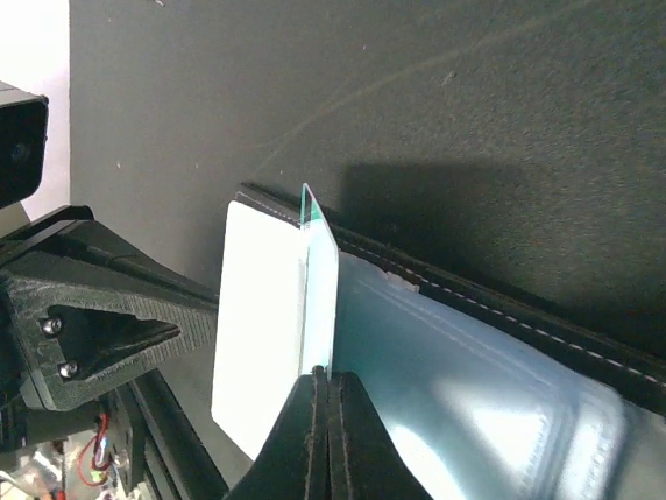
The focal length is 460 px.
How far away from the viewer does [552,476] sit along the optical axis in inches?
2.98

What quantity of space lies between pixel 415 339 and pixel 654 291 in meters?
0.044

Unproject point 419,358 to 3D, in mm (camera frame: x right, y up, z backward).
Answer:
(18, -23, -98)

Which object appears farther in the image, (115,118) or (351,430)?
(115,118)

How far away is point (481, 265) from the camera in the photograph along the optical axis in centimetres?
9.5

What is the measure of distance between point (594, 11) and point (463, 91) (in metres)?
0.027

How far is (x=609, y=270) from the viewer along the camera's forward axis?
0.076 metres

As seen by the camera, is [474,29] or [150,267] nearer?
[474,29]

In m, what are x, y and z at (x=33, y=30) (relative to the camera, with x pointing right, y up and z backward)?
(-0.361, 0.264, -0.522)

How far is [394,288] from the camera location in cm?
10.6

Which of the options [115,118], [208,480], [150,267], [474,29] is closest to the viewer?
[474,29]

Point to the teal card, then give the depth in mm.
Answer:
(319,290), 119 mm

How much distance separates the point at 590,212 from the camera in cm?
7.8

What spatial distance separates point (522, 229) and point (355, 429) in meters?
0.049

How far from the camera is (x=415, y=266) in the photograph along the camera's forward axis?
10.8 centimetres

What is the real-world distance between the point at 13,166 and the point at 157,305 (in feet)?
0.252

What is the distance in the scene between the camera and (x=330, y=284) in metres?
0.108

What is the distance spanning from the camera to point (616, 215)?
0.245ft
